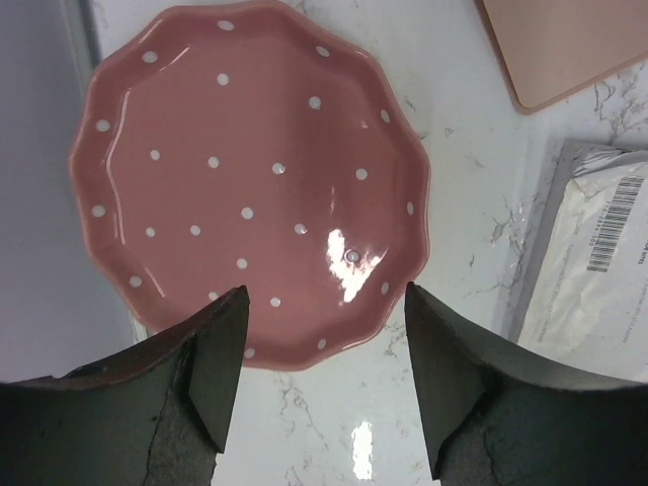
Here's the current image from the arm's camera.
For point (226, 429) and point (114, 135), which is farther from the camera? Answer: Point (114, 135)
Check: the pink plate near (248, 172) nearer than 50 centimeters to camera? Answer yes or no. Answer: Yes
Report the depth value at point (537, 325). Answer: ~21.7 centimeters
What's the z-distance of point (362, 158) from the camera? Answer: ~20.4 centimeters
Measure the pink plate near (248, 172) to point (362, 158), straight line. Answer: ~6.2 centimeters
Could you check if point (622, 349) is closer to the camera than 50 centimeters? Answer yes or no. Answer: Yes
